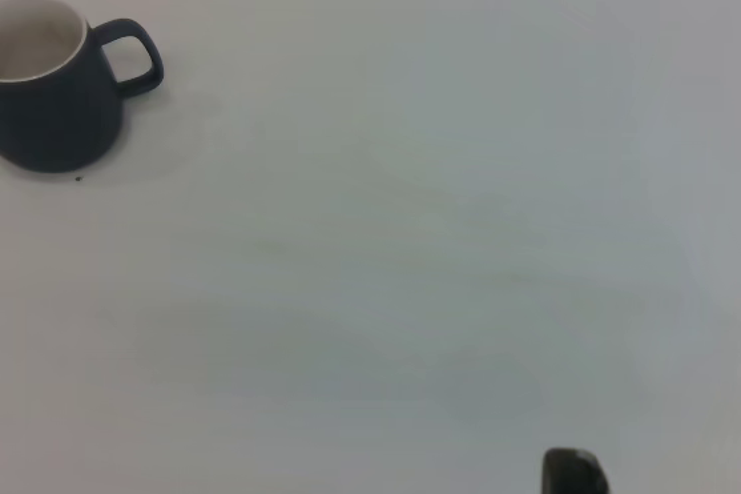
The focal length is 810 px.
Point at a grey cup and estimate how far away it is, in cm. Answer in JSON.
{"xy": [53, 83], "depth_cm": 48.7}
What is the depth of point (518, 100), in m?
0.62
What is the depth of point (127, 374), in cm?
49.0
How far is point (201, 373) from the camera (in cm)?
49.4
